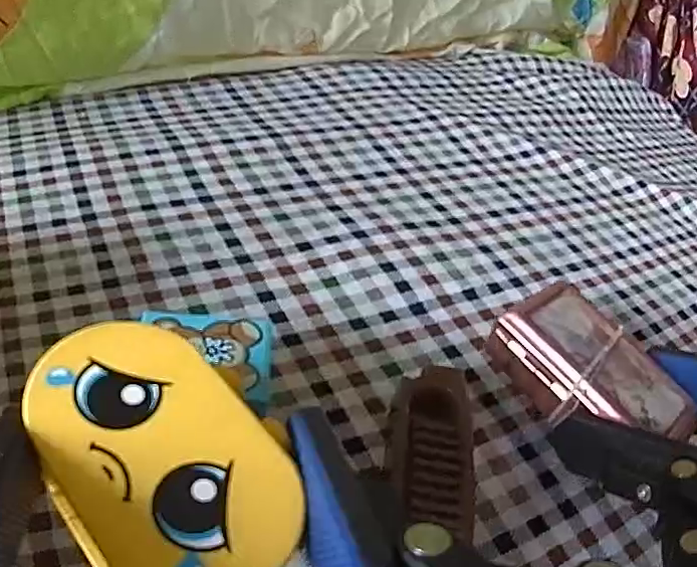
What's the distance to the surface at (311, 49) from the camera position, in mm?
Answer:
That's 410 millimetres.
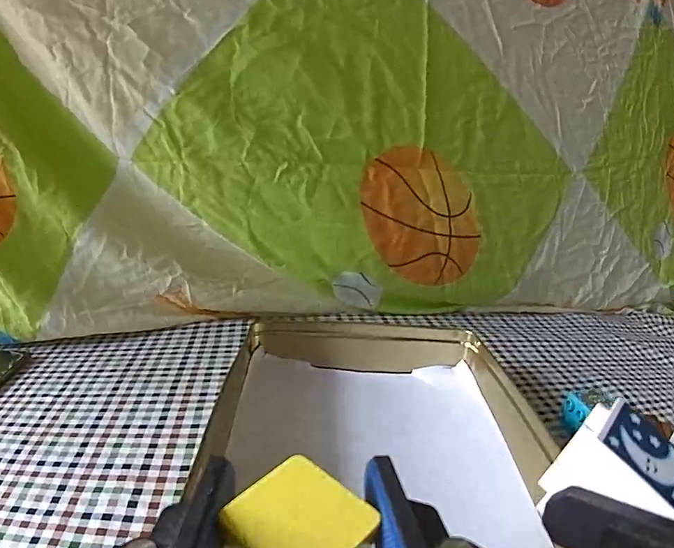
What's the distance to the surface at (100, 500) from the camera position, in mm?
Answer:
That's 200 millimetres.
